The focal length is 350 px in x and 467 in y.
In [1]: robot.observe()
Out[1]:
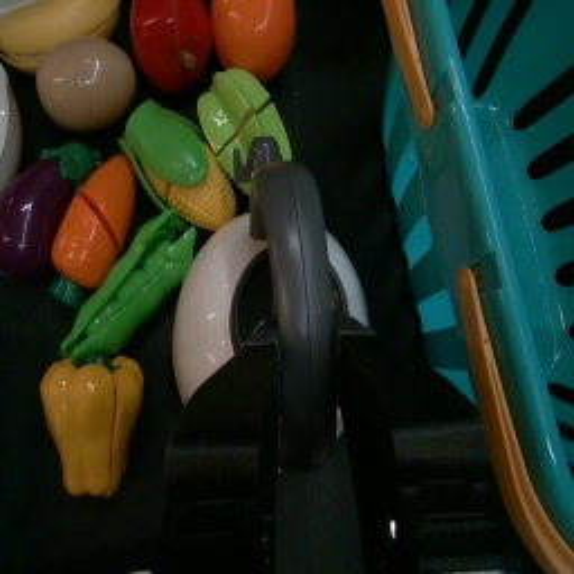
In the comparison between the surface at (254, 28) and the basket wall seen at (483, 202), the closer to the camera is the basket wall seen at (483, 202).
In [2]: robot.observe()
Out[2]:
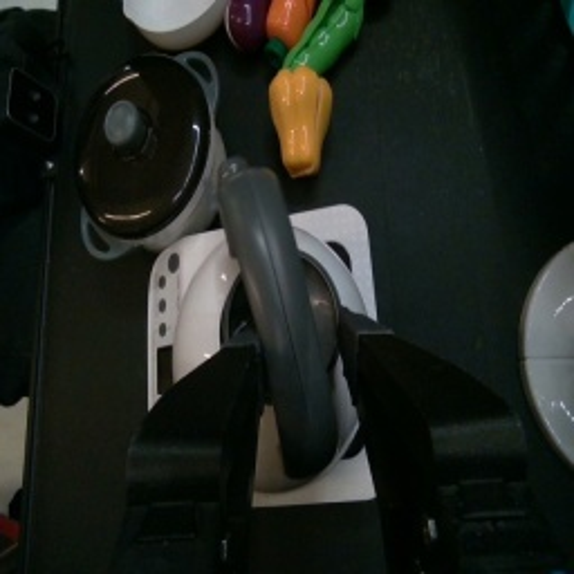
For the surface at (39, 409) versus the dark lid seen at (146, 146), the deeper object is the surface at (39, 409).
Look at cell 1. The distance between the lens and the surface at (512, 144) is 26.5cm.
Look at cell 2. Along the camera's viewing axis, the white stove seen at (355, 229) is 26.7cm out.
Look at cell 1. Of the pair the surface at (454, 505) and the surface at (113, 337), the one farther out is the surface at (113, 337).
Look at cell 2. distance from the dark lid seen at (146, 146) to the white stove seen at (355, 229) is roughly 15.5cm
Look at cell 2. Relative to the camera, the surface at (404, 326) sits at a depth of 25.9cm.
